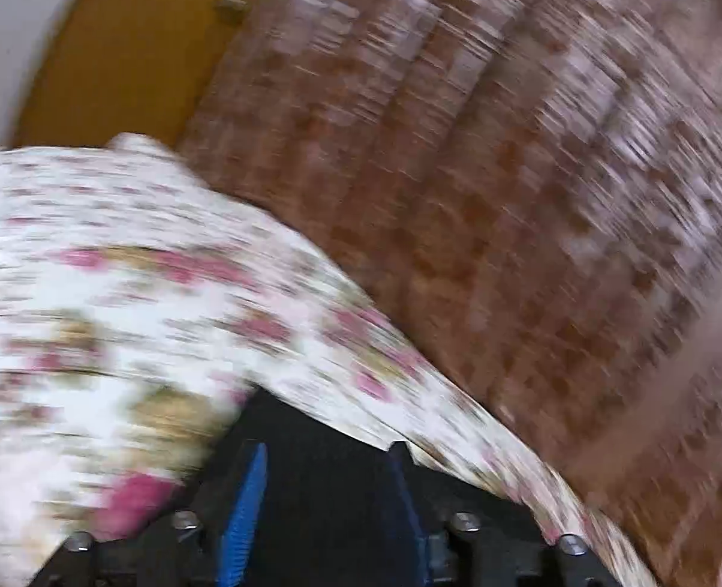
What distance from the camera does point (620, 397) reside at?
555mm

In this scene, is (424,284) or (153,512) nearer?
(153,512)

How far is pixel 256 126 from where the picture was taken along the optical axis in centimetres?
62.9

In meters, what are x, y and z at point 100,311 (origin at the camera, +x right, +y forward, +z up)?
(-0.198, 0.230, -0.006)

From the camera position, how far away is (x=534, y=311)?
592 millimetres

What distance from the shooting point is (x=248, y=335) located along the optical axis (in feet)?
1.204

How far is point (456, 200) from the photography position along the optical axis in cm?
58.8

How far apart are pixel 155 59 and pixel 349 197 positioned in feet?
2.016

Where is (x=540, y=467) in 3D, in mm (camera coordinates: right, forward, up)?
(342, 565, -305)

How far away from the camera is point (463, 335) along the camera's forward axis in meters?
0.639

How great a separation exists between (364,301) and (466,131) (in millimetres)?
354

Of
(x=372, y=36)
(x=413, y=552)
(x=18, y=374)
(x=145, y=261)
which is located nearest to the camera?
(x=413, y=552)

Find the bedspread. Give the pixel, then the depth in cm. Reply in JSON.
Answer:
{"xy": [59, 325], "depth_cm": 19.0}

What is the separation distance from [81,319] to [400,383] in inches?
15.53

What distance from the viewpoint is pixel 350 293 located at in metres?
0.638

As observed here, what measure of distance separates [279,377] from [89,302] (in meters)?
0.193

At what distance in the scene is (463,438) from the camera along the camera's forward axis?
459mm

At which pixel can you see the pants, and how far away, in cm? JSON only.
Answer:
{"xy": [329, 565], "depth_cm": 18.0}

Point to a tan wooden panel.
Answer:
(119,54)

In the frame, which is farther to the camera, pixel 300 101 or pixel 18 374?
pixel 300 101

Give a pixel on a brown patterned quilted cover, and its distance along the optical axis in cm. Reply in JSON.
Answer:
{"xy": [539, 204], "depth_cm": 54.0}
